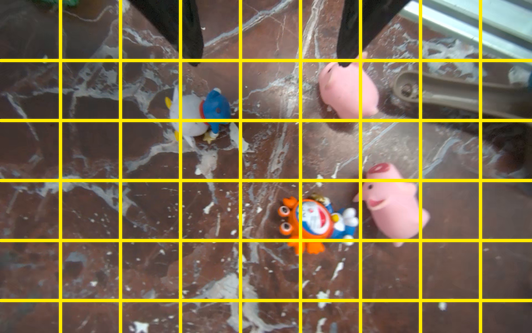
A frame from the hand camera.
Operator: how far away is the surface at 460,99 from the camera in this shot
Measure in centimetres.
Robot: 13.3 cm.
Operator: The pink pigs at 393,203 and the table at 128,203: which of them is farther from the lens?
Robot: The table.
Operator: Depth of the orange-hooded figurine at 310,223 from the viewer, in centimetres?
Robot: 11.8 cm.
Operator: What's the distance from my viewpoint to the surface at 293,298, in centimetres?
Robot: 14.0 cm.
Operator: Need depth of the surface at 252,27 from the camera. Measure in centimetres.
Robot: 16.6 cm.
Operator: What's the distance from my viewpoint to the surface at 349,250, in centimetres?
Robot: 14.1 cm.
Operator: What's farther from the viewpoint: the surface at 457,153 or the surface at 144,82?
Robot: The surface at 144,82.
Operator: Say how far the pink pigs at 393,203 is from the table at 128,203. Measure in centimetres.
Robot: 20.1 cm.
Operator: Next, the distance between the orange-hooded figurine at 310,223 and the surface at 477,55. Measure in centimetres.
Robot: 18.4 cm.
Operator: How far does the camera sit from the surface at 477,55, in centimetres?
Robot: 14.9 cm.
